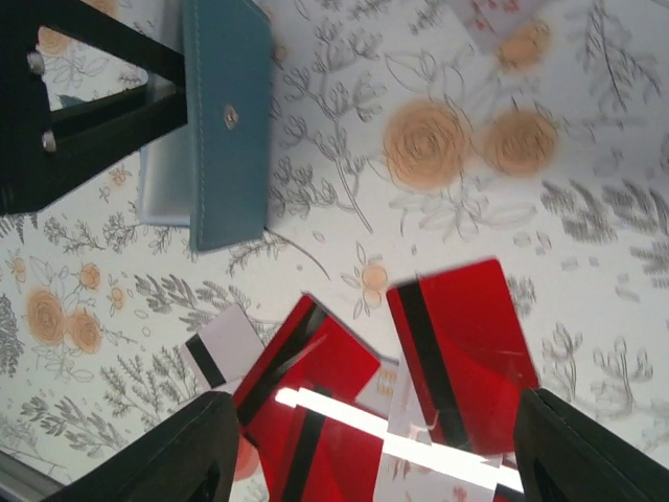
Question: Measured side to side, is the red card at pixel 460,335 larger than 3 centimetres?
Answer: yep

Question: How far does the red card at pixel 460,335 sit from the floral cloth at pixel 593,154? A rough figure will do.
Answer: Straight line: 9 centimetres.

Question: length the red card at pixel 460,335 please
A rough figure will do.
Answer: I'd guess 8 centimetres.

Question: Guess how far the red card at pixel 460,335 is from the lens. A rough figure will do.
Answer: Close to 20 centimetres.

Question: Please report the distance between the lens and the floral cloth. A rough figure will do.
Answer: Estimated at 18 centimetres.

